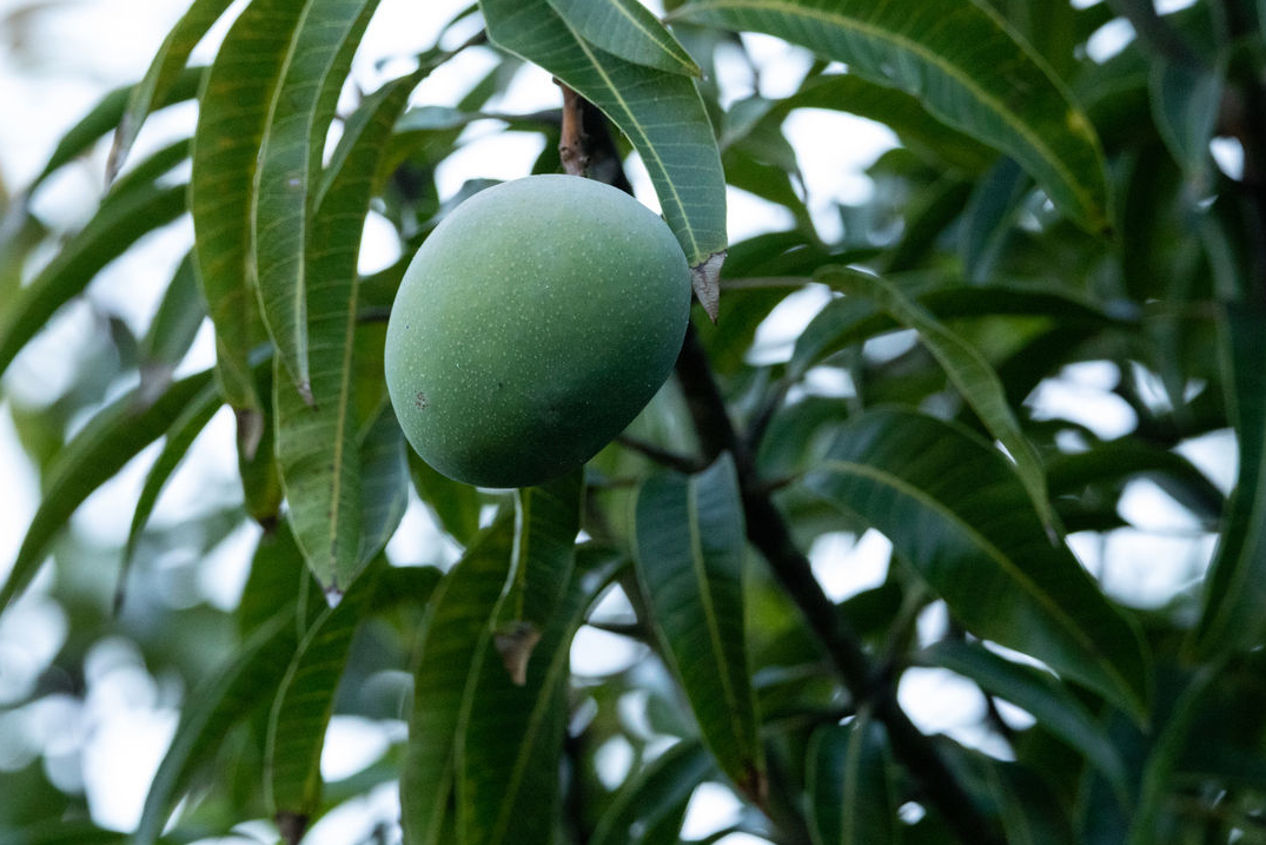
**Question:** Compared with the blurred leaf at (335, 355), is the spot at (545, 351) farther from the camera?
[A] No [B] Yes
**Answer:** [A] No

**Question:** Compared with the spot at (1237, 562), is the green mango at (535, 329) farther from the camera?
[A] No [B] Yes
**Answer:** [A] No

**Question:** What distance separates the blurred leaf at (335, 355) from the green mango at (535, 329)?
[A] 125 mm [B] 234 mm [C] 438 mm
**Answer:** [A] 125 mm

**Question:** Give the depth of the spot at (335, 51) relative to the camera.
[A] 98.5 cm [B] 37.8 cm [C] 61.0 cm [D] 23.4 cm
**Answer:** [C] 61.0 cm

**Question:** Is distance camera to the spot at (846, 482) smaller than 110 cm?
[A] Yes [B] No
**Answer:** [A] Yes

